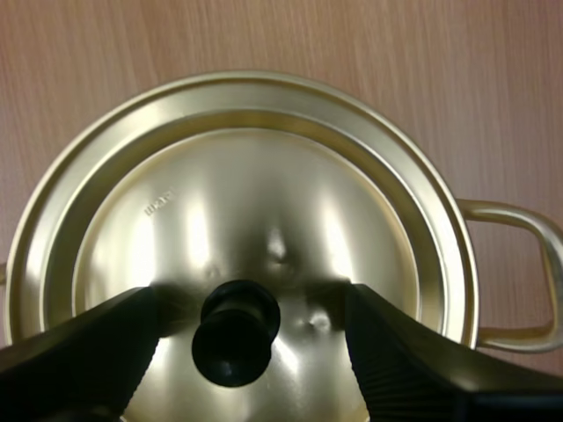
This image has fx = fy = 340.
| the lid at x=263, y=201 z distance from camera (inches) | 5.2 |
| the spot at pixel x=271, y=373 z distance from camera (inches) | 5.3 |
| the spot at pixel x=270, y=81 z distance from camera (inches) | 5.0 |
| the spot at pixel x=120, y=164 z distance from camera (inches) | 5.1 |
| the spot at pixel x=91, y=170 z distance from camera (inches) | 5.0 |
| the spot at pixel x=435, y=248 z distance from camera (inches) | 5.2 |
